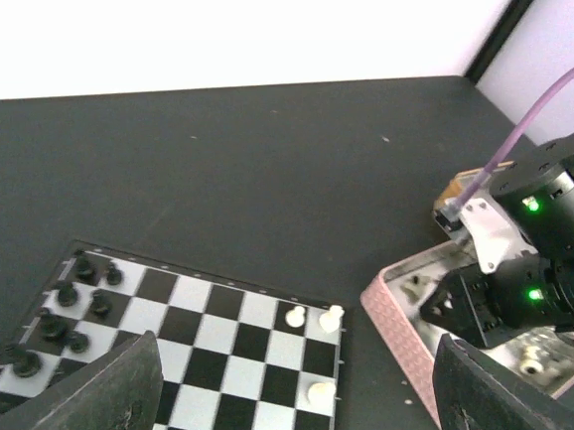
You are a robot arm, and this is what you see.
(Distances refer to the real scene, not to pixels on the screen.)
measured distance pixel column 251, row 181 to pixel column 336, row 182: 4.5 in.
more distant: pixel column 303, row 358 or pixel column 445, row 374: Pixel column 303, row 358.
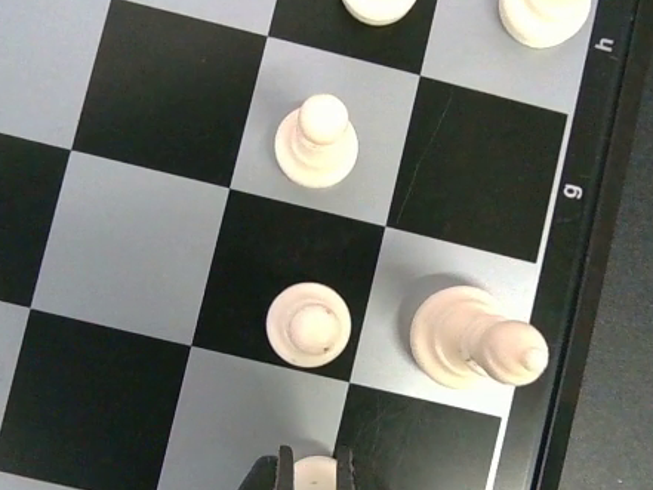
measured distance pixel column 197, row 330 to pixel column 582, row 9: 3.8 in.
